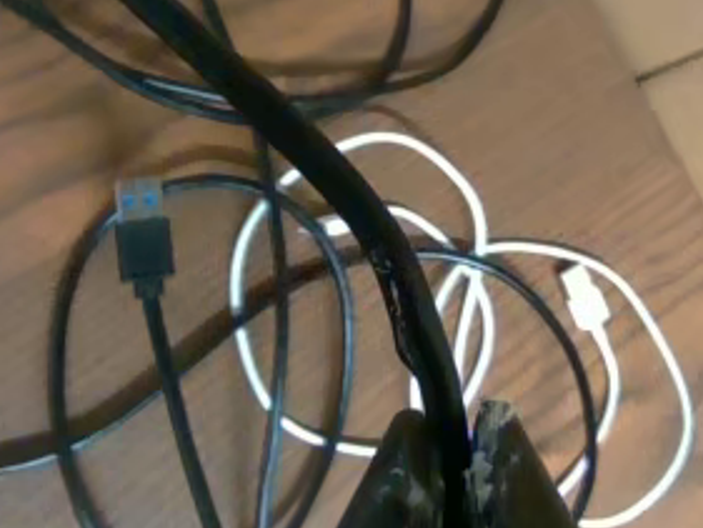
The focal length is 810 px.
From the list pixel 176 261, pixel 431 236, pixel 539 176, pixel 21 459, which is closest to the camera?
pixel 21 459

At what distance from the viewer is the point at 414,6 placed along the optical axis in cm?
33.2

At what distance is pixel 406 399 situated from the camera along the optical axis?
0.313m

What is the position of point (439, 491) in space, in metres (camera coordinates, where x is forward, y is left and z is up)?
(0.079, -0.009, -0.022)

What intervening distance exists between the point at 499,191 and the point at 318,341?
0.100m

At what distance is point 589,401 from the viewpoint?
341mm

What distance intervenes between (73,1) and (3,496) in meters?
0.163

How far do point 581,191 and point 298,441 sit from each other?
16.3 centimetres

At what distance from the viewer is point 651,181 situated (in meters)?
0.368

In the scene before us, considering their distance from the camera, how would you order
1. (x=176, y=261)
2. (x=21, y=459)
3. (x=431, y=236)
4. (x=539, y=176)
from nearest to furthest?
(x=21, y=459) → (x=176, y=261) → (x=431, y=236) → (x=539, y=176)

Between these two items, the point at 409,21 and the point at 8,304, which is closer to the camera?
the point at 8,304

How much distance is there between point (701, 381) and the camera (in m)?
0.365

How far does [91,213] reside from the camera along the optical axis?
280 millimetres

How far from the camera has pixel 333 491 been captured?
30.0cm

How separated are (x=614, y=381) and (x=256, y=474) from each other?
15.8 centimetres

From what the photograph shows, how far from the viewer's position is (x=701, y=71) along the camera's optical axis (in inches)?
13.22

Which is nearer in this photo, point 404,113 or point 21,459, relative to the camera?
point 21,459

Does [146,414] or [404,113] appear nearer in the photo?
[146,414]

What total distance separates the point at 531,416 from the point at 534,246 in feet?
0.229

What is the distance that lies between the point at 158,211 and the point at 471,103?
136 millimetres

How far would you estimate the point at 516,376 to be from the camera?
1.087 feet

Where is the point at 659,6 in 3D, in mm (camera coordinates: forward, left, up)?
(336, -135, 113)

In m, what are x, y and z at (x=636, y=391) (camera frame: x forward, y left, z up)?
(0.352, -0.126, -0.056)
